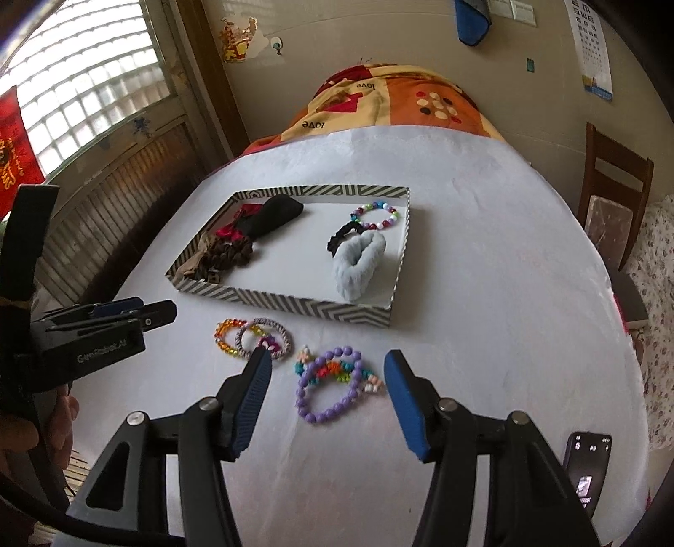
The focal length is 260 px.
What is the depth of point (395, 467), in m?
0.171
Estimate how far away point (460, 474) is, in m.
0.046
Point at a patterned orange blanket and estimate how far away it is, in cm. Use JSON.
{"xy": [363, 95], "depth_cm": 56.2}
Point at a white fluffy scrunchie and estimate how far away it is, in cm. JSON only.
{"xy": [357, 259], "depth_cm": 28.1}
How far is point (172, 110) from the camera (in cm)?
53.9
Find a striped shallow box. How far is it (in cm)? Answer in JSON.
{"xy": [378, 316], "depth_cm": 24.3}
